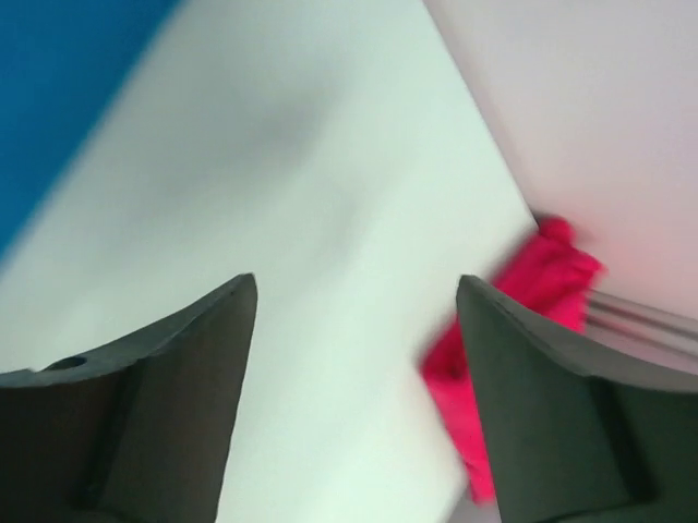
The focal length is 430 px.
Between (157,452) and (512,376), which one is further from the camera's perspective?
(512,376)

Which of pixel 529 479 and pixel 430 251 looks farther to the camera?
pixel 430 251

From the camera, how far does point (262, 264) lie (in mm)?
216

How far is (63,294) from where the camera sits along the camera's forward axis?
16.2 cm

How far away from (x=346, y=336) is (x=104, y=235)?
146mm

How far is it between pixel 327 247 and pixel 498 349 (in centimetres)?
14.2

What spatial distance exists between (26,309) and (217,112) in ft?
0.35

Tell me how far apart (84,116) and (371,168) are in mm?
144

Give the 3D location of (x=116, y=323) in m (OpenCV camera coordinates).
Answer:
(-0.100, 0.024, 0.177)

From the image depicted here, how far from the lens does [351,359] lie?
272 mm

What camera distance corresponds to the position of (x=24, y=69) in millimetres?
140

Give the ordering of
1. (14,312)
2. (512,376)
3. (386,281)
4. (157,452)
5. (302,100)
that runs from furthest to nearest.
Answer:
1. (386,281)
2. (302,100)
3. (14,312)
4. (512,376)
5. (157,452)

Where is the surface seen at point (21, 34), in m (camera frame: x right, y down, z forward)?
(-0.109, -0.076, 0.138)

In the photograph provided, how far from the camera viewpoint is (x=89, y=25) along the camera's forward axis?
0.491 feet

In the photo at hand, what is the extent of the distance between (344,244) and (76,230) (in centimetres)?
13.2

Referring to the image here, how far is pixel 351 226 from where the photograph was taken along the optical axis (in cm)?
24.8

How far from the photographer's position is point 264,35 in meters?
0.19

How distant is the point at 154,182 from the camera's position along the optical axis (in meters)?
0.17

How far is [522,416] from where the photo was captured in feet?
0.33

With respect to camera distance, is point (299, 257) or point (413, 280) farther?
point (413, 280)

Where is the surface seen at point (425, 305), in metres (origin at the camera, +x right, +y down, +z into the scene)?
(0.052, 0.029, 0.312)

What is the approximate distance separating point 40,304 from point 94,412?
12.5cm

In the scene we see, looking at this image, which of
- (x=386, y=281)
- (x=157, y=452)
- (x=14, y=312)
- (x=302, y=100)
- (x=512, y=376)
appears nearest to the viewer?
(x=157, y=452)
